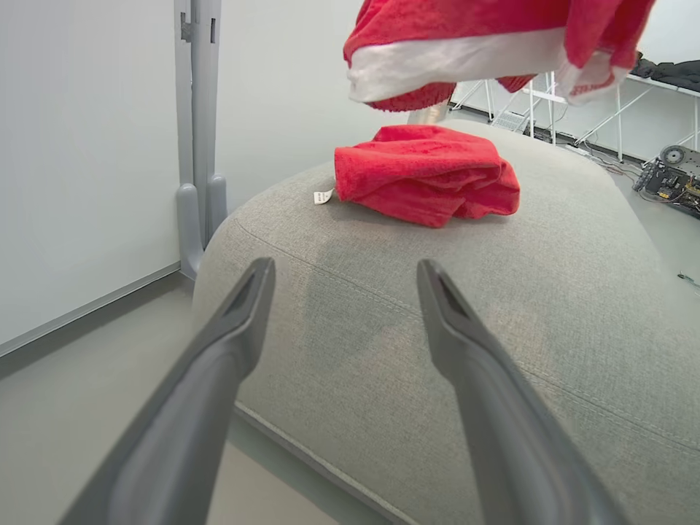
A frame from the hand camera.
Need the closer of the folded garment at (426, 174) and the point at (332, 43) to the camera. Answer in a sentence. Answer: Out of the folded garment at (426, 174) and the point at (332, 43), closest to the camera is the folded garment at (426, 174).
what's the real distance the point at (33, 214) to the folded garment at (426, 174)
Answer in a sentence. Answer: In the real scene, the point at (33, 214) and the folded garment at (426, 174) are separated by 479 millimetres, point to point.
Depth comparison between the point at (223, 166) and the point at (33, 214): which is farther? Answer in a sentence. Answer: Of the pair the point at (223, 166) and the point at (33, 214), the one farther out is the point at (223, 166).
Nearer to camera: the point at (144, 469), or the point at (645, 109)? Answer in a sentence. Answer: Looking at the point at (144, 469) and the point at (645, 109), the camera sits closer to the point at (144, 469).
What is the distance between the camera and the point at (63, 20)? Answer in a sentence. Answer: The estimated depth of the point at (63, 20) from the camera is 360 millimetres.
